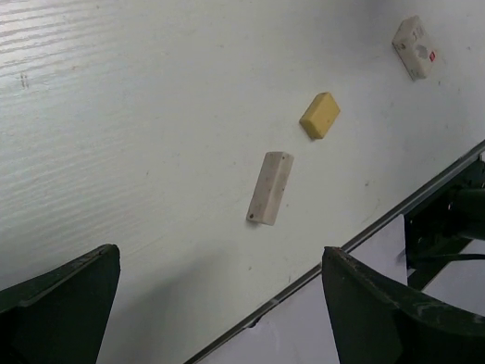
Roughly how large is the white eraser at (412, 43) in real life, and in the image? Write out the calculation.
Real size ~ 5.8 cm
Edges: (402, 23), (428, 73)
Size in pixels = sqrt((428 - 402)**2 + (73 - 23)**2) = 56 px
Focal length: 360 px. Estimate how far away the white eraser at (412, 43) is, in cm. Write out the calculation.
Depth = focal length * real size / size in pixels = 360 * 5.8 / 56 = 37.3 cm
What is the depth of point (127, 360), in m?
0.232
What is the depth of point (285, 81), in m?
0.281
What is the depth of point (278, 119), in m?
0.281
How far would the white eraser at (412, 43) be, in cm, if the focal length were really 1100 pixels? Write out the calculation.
Depth = focal length * real size / size in pixels = 1100 * 5.8 / 56 = 113.9 cm
